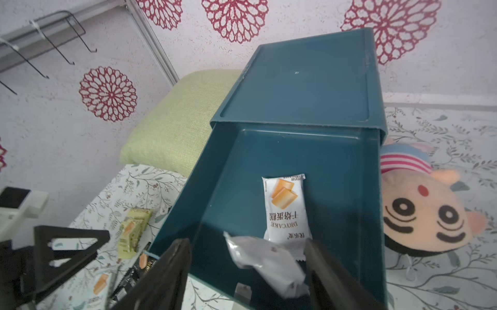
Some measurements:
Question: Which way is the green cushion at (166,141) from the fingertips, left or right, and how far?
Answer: 190 mm left

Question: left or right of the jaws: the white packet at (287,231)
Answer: right

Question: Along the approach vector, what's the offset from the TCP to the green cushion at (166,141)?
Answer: 310 mm

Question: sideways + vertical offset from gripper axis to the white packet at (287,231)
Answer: 40 mm right; 58 mm down

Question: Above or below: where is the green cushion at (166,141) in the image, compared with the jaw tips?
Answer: above

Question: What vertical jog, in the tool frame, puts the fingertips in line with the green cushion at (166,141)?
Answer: 73 mm down

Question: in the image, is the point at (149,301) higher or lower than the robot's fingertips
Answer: lower

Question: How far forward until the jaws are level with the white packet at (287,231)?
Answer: 61 mm

